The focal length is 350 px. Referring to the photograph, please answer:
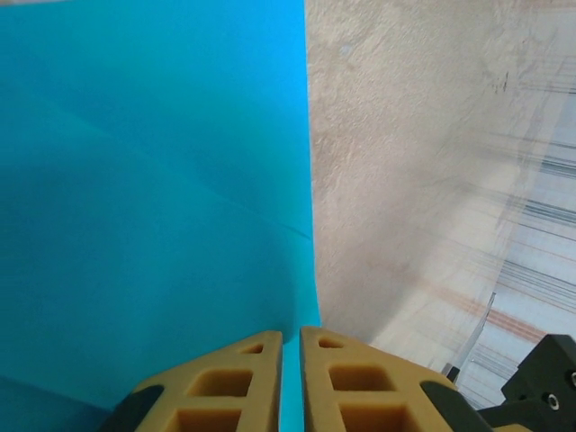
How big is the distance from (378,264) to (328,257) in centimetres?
4.1

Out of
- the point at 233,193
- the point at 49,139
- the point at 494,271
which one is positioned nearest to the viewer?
the point at 49,139

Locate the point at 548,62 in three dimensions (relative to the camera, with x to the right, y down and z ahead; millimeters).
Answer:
(207, -119, 272)

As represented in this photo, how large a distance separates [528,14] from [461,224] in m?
0.122

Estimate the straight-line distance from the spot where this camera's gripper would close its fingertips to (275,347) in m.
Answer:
0.015

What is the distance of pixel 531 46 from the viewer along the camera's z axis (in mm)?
213

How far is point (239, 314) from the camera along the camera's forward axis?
3.08 inches

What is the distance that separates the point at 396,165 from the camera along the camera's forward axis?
12.0cm

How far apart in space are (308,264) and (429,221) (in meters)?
0.104

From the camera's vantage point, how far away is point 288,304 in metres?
0.090

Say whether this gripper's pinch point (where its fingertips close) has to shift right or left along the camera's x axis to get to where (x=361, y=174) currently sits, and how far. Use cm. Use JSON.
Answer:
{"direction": "right", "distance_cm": 2.2}

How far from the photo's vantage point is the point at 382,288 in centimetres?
15.3

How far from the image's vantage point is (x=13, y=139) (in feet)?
0.133

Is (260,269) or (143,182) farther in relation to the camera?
(260,269)

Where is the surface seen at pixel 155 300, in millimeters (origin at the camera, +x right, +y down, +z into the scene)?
(-23, 15, 61)

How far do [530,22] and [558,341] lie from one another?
0.557 ft

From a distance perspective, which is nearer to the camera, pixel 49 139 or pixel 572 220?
pixel 49 139

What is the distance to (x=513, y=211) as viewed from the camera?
429 millimetres

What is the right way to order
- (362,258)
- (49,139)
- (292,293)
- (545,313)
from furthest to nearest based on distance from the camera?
(545,313)
(362,258)
(292,293)
(49,139)

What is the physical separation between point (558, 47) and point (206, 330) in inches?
13.99

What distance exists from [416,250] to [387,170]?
2.81 inches

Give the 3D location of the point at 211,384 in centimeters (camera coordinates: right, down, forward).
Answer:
(-1.5, 3.5, 7.1)

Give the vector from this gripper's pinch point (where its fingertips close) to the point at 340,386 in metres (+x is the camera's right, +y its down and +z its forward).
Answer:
(0.011, 0.001, -0.023)

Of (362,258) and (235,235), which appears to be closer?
(235,235)

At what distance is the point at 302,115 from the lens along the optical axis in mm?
73

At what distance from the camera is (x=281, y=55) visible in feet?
0.204

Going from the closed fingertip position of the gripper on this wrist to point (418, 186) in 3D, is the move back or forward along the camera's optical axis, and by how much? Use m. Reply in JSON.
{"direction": "forward", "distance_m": 0.051}
